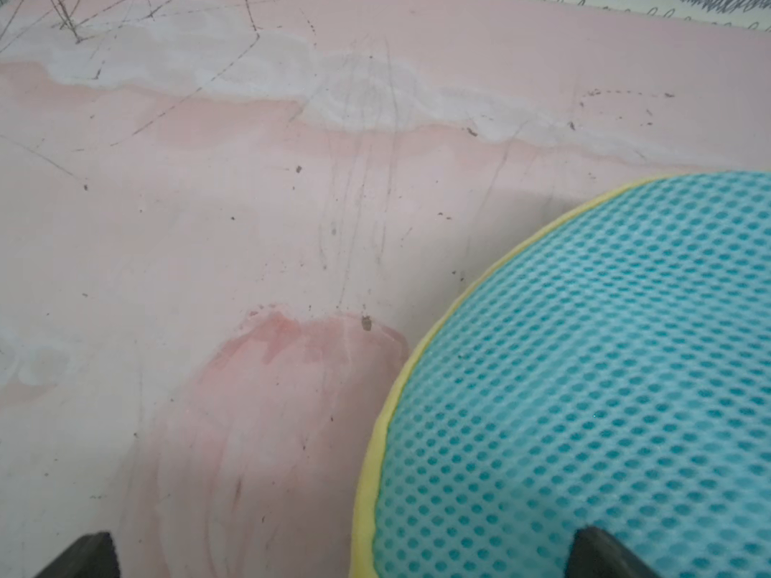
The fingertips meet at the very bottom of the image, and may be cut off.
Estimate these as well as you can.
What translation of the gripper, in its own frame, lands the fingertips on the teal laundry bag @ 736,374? right by 8.9 centimeters, up by 2.2 centimeters and forward by 2.7 centimeters
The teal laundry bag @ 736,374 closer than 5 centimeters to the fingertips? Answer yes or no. no
